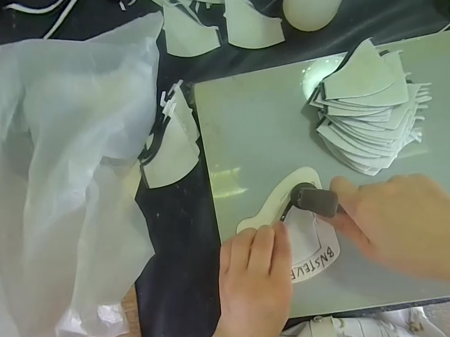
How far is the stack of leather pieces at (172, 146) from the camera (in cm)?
31.3
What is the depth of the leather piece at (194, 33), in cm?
32.3
